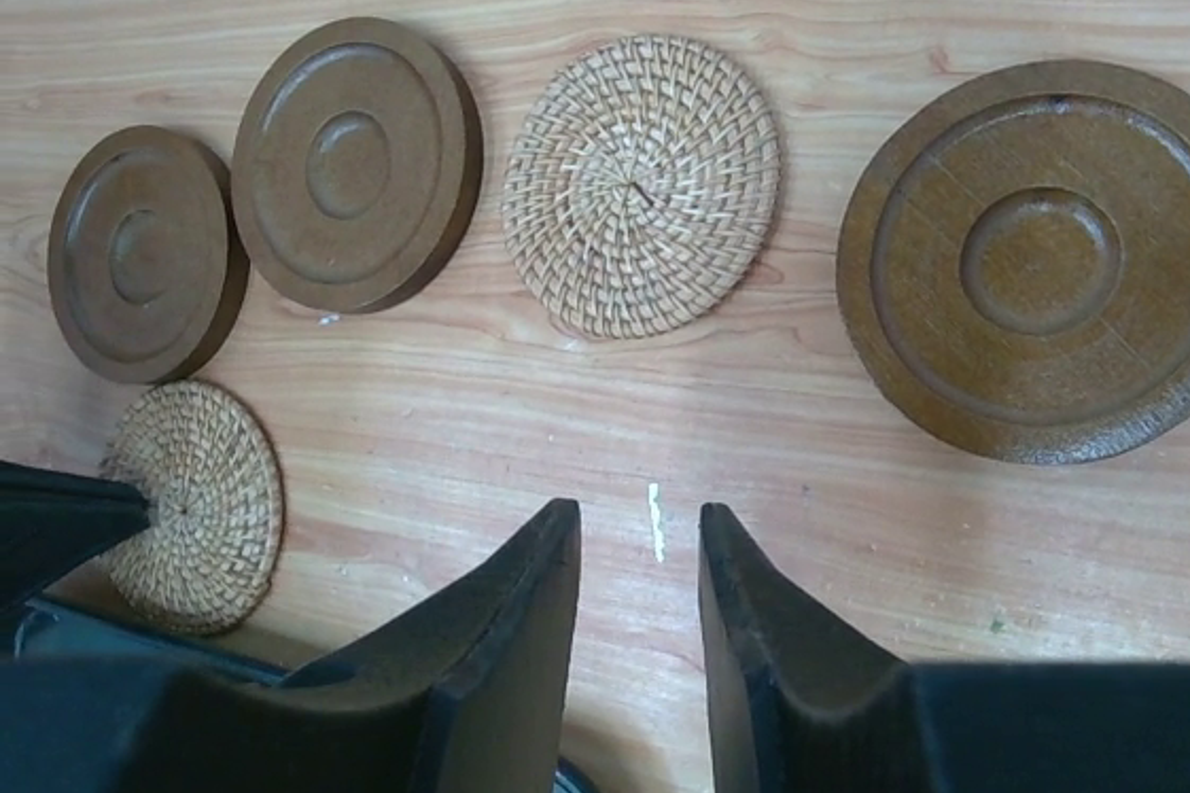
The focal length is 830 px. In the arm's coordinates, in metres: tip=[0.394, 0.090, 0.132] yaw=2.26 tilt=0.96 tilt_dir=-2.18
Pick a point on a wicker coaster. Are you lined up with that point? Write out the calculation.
Wicker coaster: at (643, 164)
Spot straight below the gripper: (782, 492)
Gap right in the image ≈ -0.044 m
Gap up in the image ≈ 0.106 m
Image right, in the arm's axes = (cos(yaw), sin(yaw)) = (cos(2.26), sin(2.26)) = (-0.636, 0.772)
Image up, in the arm's axes = (-sin(yaw), cos(yaw)) = (-0.772, -0.636)
Move = gap right × image right + gap up × image up = -0.044 × (-0.636, 0.772) + 0.106 × (-0.772, -0.636) = (-0.054, -0.101) m
Target = tip + move = (0.394, 0.090) + (-0.054, -0.101) = (0.340, -0.011) m
Distance to move = √((-0.054)² + (-0.101)²) = 0.115 m
Lined up (within 0.02 m)? 0.115 ≥ 0.02, so no
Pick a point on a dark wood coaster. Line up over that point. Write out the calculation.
Dark wood coaster: at (149, 270)
Spot straight below the gripper: (782, 492)
Gap right in the image ≈ -0.269 m
Gap up in the image ≈ 0.088 m
Image right, in the arm's axes = (cos(yaw), sin(yaw)) = (cos(2.26), sin(2.26)) = (-0.636, 0.772)
Image up, in the arm's axes = (-sin(yaw), cos(yaw)) = (-0.772, -0.636)
Move = gap right × image right + gap up × image up = -0.269 × (-0.636, 0.772) + 0.088 × (-0.772, -0.636) = (0.103, -0.264) m
Target = tip + move = (0.394, 0.090) + (0.103, -0.264) = (0.497, -0.174) m
Distance to move = √(0.103² + (-0.264)²) = 0.283 m
Already lined up (within 0.02 m)? 0.283 ≥ 0.02, so no
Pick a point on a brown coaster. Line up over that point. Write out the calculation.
Brown coaster: at (355, 170)
Spot straight below the gripper: (782, 492)
Gap right in the image ≈ -0.161 m
Gap up in the image ≈ 0.118 m
Image right, in the arm's axes = (cos(yaw), sin(yaw)) = (cos(2.26), sin(2.26)) = (-0.636, 0.772)
Image up, in the arm's axes = (-sin(yaw), cos(yaw)) = (-0.772, -0.636)
Move = gap right × image right + gap up × image up = -0.161 × (-0.636, 0.772) + 0.118 × (-0.772, -0.636) = (0.011, -0.199) m
Target = tip + move = (0.394, 0.090) + (0.011, -0.199) = (0.405, -0.109) m
Distance to move = √(0.011² + (-0.199)²) = 0.199 m
Already lined up (within 0.02 m)? 0.199 ≥ 0.02, so no
